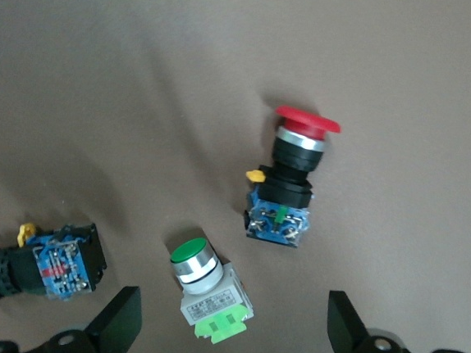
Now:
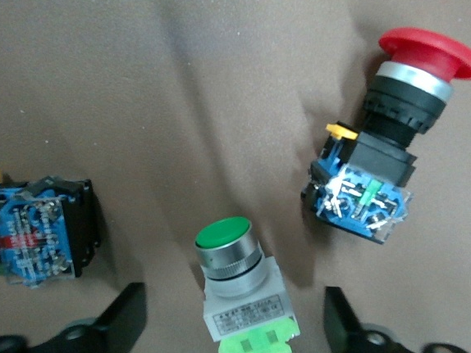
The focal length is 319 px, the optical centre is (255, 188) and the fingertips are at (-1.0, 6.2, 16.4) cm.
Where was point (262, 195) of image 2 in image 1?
[215, 221]
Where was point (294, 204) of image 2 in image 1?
[238, 224]
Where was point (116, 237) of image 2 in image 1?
[117, 261]
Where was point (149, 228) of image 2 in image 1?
[139, 252]
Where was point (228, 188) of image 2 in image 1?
[190, 219]
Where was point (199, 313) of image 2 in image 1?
[179, 306]
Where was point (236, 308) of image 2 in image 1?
[202, 301]
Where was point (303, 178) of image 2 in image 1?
[243, 205]
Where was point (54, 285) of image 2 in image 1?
[78, 297]
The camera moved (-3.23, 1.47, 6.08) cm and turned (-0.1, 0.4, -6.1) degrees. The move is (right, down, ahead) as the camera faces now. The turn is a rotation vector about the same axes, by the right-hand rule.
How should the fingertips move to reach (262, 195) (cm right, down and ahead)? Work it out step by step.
In image 1: (215, 221)
Lens distortion: small
With the camera's turn undone = (215, 221) rotated by (0.1, -0.4, 6.1) degrees = (209, 216)
Parallax in x = 209 − 262 = -53 px
Pixels from centre = 209 − 255 = -46 px
Depth = (focal length × move right − pixels from centre × move ahead) / parallax = (319 × (-3.23) − (-46) × 6.08) / (-53) = (-1030.37 − (-279.68)) / (-53) = -750.69 / (-53) = 14.2 cm
Right of the camera = (x − centre x) × depth / focal length = (262 − 255) × 14.2 / 319 = 0.3 cm
Down from the camera = (y − centre y) × depth / focal length = (195 − 188) × 14.2 / 319 = 0.3 cm
Offset = (right, down, depth) − fingertips = (0.3, 0.3, 14.2) − (-1.0, 6.2, 16.4) = (1.3, -5.9, -2.2) cm
If I closed now, would that point be between the fingertips? no
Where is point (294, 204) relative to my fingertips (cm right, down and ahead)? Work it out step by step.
In image 1: (238, 224)
Lens distortion: small
With the camera's turn undone = (238, 224) rotated by (0.1, -0.4, 6.1) degrees = (232, 221)
Parallax in x = 232 − 294 = -62 px
Pixels from centre = 232 − 255 = -23 px
Depth = (focal length × move right − pixels from centre × move ahead) / parallax = (319 × (-3.23) − (-23) × 6.08) / (-62) = (-1030.37 − (-139.84)) / (-62) = -890.53 / (-62) = 14.4 cm
Right of the camera = (x − centre x) × depth / focal length = (294 − 255) × 14.4 / 319 = 1.8 cm
Down from the camera = (y − centre y) × depth / focal length = (204 − 188) × 14.4 / 319 = 0.7 cm
Offset = (right, down, depth) − fingertips = (1.8, 0.7, 14.4) − (-1.0, 6.2, 16.4) = (2.8, -5.5, -2.0) cm
If I closed now, would that point be between the fingertips? no
